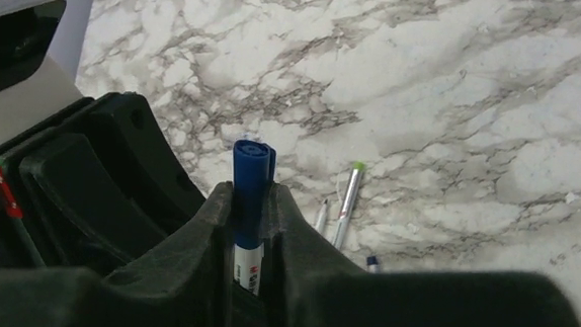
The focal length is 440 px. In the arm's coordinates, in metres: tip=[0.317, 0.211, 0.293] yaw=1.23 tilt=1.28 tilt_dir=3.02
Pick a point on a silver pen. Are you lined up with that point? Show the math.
Silver pen: at (345, 214)
Spot straight below the gripper: (458, 247)
Error right in the image ≈ -0.097 m
Error up in the image ≈ 0.036 m
Image right, in the arm's axes = (cos(yaw), sin(yaw)) = (cos(1.23), sin(1.23)) = (0.334, 0.942)
Image up, in the arm's axes = (-sin(yaw), cos(yaw)) = (-0.942, 0.334)
Move = error right × image right + error up × image up = -0.097 × (0.334, 0.942) + 0.036 × (-0.942, 0.334) = (-0.066, -0.079) m
Goal = tip + move = (0.317, 0.211) + (-0.066, -0.079) = (0.251, 0.132) m
Distance to move = √((-0.066)² + (-0.079)²) = 0.103 m
Lined up (within 0.02 m)? 0.103 ≥ 0.02, so no
